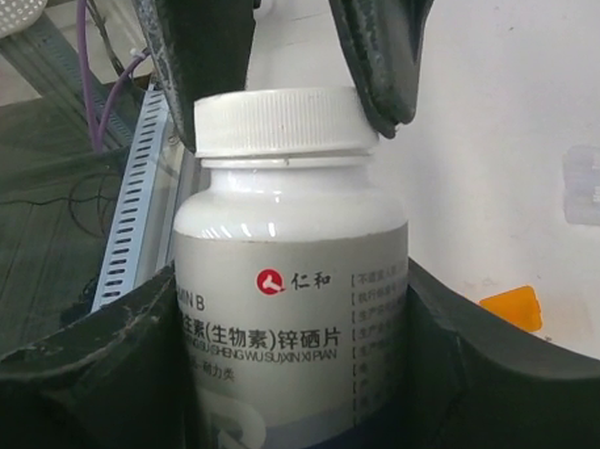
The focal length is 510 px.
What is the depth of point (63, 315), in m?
0.454
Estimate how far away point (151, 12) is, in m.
0.110
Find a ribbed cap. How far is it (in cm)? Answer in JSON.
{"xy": [275, 122], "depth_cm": 9.2}
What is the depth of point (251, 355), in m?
0.092
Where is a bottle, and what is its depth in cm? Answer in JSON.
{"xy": [292, 247], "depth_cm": 8.9}
